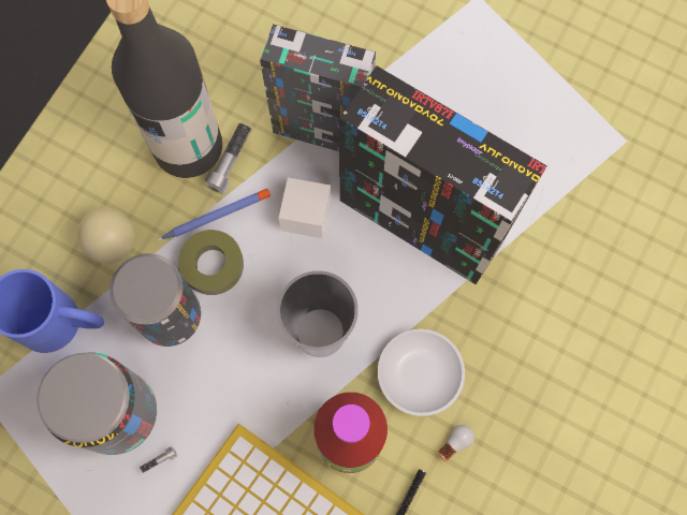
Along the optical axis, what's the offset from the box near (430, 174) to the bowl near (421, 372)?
Around 166 mm
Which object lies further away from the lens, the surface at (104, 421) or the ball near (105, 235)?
The ball near (105, 235)
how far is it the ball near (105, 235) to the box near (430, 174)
Around 346 mm
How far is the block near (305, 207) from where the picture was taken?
Around 949 mm
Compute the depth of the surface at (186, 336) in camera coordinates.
Around 940 mm
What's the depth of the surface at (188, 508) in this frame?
Around 898 mm
